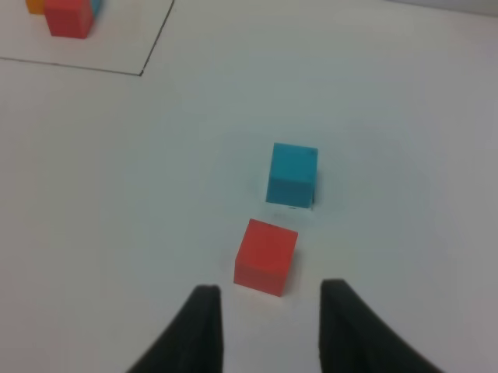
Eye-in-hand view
**Question:** Hey, can you tell me if the red cube at pixel (265, 257) is wider than 0.07 metres?
**Answer:** No.

**Question:** Check this for me: is the cyan-blue cube at pixel (292, 175) wider than 0.03 metres?
**Answer:** Yes.

**Question:** Which is it in the photo: is the cyan-blue cube at pixel (292, 175) up or down from the red cube at pixel (265, 257)?
**Answer:** up

